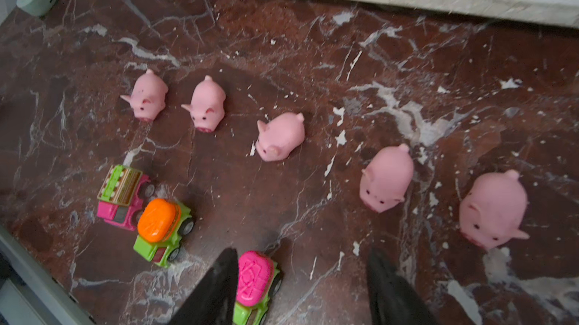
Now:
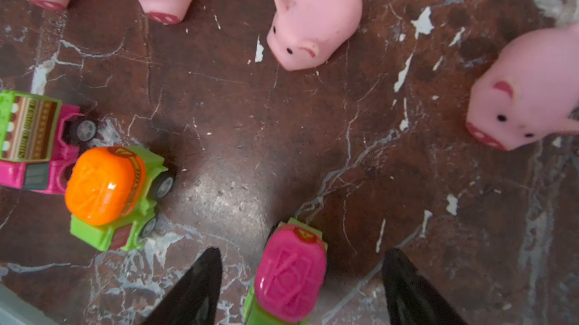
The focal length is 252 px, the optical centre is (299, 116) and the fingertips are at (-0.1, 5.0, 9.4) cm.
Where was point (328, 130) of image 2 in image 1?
[286, 198]
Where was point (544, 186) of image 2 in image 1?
[409, 238]
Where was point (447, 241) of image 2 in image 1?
[353, 274]
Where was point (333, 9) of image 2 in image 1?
[287, 132]
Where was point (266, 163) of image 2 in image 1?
[249, 217]
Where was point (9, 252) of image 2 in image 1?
[82, 270]
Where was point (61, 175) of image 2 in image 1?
[131, 216]
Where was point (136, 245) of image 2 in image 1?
[165, 264]
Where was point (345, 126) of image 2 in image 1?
[296, 195]
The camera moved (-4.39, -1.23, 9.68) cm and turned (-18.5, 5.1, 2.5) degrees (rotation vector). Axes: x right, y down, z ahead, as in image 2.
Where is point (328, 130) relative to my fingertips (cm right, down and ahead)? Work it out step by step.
Same point in image 1: (286, 198)
Lens distortion: small
Corrected for the turn = (286, 198) rotated by (18.5, -5.1, -2.5) degrees = (266, 115)
Disparity in x = 266 − 328 = -62 px
Pixels from centre = 266 − 299 = -33 px
Depth = (focal length × move right − pixels from centre × move ahead) ÷ disparity = (252 × (-4.39) − (-33) × 9.68) ÷ (-62) = (-1106.28 − (-319.44)) ÷ (-62) = -786.84 ÷ (-62) = 12.7 cm
Right of the camera = (x − centre x) × depth ÷ focal length = (328 − 299) × 12.7 ÷ 252 = 1.5 cm
Down from the camera = (y − centre y) × depth ÷ focal length = (130 − 116) × 12.7 ÷ 252 = 0.7 cm
Offset = (right, down, depth) − fingertips = (1.5, 0.7, 12.7) − (-0.1, 5.0, 9.4) = (1.6, -4.3, 3.3) cm
Would the fingertips close on that exact spot? no
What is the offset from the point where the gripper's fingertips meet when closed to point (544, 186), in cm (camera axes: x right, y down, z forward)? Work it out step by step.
Same point in image 1: (409, 238)
Lens distortion: small
Corrected for the turn = (409, 238) rotated by (18.5, -5.1, -2.5) degrees = (378, 142)
Disparity in x = 378 − 544 = -166 px
Pixels from centre = 378 − 299 = 79 px
Depth = (focal length × move right − pixels from centre × move ahead) ÷ disparity = (252 × (-4.39) − 79 × 9.68) ÷ (-166) = (-1106.28 − 764.72) ÷ (-166) = -1871 ÷ (-166) = 11.3 cm
Right of the camera ≈ 11.0 cm
Down from the camera ≈ 2.9 cm
Offset = (right, down, depth) − fingertips = (11.0, 2.9, 11.3) − (-0.1, 5.0, 9.4) = (11.1, -2.1, 1.9) cm
Would the fingertips close on that exact spot? no
